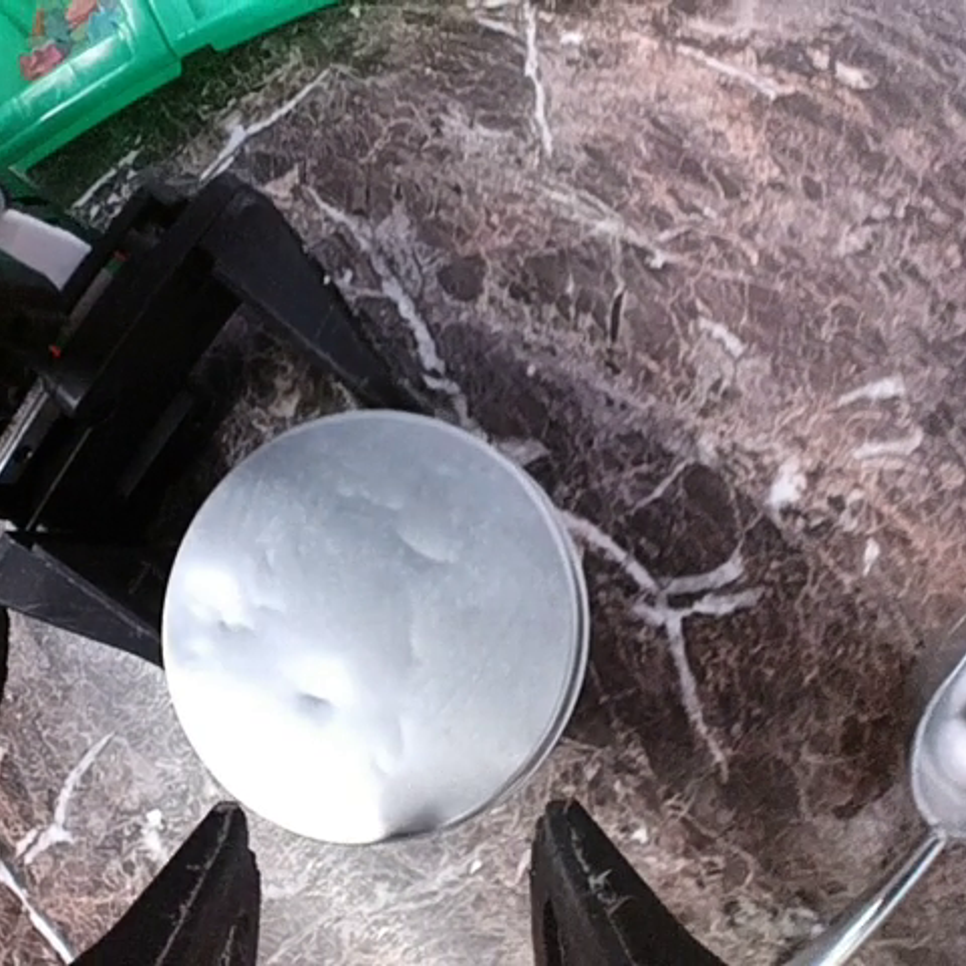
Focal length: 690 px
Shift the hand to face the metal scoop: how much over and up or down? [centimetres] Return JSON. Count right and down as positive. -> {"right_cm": 13.6, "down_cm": 2.4}
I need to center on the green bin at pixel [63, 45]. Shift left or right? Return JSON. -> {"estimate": "left"}
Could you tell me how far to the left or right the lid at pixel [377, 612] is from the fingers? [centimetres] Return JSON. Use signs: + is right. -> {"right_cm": -0.3}
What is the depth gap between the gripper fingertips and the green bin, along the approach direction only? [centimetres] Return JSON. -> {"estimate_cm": 32.4}
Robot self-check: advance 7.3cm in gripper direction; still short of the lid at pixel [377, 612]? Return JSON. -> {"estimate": false}
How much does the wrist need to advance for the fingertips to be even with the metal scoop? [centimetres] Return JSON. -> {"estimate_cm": 1.3}
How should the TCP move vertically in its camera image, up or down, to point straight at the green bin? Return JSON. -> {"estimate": "up"}
